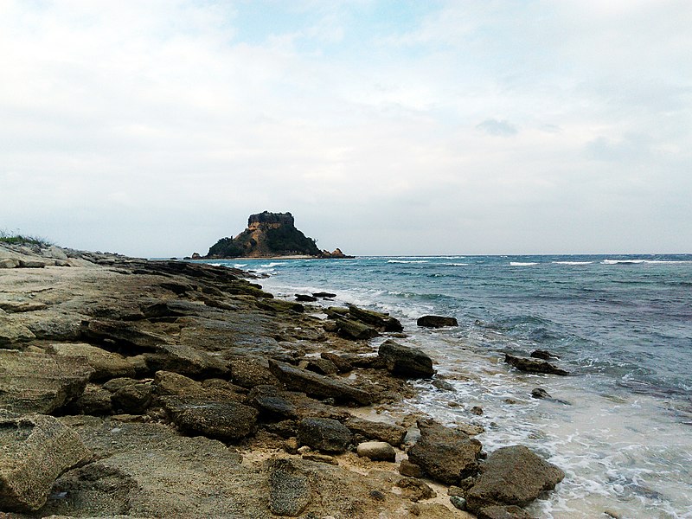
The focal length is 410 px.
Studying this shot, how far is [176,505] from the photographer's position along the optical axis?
318 centimetres

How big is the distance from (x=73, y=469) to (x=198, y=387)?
108 inches

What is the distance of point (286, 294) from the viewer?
2612 cm

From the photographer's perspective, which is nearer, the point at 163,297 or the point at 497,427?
the point at 497,427

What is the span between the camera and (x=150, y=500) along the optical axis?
3.16 meters

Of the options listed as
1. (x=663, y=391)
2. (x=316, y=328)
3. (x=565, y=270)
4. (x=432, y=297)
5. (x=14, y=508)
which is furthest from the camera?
(x=565, y=270)

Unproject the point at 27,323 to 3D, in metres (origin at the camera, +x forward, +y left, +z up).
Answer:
(6.68, 5.22, -1.05)

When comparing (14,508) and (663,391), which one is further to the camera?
(663,391)

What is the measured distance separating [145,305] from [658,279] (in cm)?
3637

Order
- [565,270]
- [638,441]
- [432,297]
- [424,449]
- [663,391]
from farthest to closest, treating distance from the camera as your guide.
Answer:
1. [565,270]
2. [432,297]
3. [663,391]
4. [638,441]
5. [424,449]

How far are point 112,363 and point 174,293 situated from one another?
372 inches

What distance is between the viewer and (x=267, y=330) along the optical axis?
38.0 ft

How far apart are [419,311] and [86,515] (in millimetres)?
16547

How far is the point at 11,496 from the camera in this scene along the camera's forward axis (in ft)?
8.02

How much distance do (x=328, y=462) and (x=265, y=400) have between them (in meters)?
1.53

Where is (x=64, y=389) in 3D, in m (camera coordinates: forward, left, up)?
(4.34, 3.00, -1.39)

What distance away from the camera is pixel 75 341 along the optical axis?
703 cm

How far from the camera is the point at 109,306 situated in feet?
31.2

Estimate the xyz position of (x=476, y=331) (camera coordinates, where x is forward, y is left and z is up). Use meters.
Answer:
(14.20, -4.53, -2.51)

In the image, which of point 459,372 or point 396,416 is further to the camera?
point 459,372

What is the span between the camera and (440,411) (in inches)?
270

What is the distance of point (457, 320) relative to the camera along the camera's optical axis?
16250 millimetres

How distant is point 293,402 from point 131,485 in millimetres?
3092
